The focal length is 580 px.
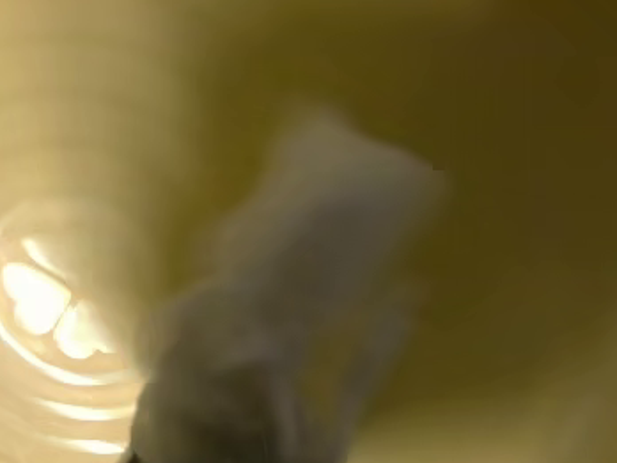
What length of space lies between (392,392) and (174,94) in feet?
0.20

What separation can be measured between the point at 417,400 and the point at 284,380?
0.074ft

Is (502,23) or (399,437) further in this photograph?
(399,437)

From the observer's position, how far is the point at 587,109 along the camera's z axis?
85 millimetres

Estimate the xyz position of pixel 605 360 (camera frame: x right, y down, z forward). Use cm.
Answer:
(4.6, 2.0, 9.9)

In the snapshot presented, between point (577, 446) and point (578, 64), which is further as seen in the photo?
point (577, 446)

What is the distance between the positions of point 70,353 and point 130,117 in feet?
0.13

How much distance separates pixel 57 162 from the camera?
7.9cm

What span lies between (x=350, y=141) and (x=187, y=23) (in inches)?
1.08

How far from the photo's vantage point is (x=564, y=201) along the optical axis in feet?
0.29

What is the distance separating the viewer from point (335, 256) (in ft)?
0.29

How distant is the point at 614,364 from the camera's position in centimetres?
9.9

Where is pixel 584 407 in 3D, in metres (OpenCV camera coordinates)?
(0.044, 0.029, 0.102)

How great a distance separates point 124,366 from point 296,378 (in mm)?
29

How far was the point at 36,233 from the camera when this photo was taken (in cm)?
8.2

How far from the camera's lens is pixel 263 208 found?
87mm

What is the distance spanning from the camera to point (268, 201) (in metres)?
0.09

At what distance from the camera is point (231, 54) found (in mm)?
78

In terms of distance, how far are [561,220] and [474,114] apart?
0.02 m

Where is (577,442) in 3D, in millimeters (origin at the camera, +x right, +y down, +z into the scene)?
(44, 35, 104)
